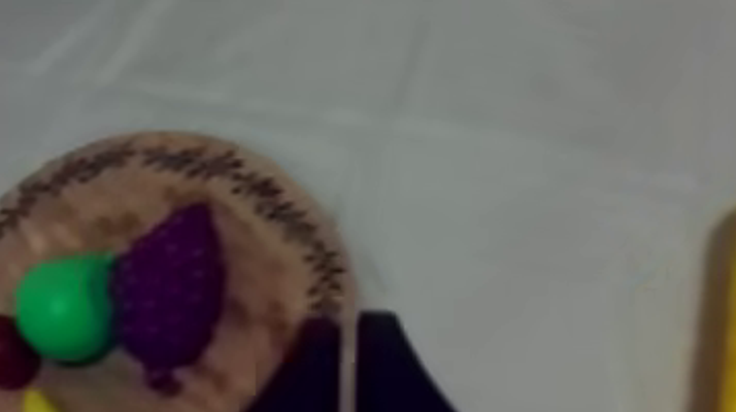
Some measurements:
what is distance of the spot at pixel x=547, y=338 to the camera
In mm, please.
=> 469mm
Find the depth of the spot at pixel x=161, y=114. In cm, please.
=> 57.4cm
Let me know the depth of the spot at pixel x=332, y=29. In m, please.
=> 0.600m
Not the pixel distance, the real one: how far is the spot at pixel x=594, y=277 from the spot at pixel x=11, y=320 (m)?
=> 0.369m
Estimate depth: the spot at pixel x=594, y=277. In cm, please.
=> 48.6cm
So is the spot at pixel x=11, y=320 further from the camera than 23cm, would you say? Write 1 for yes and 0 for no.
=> 1
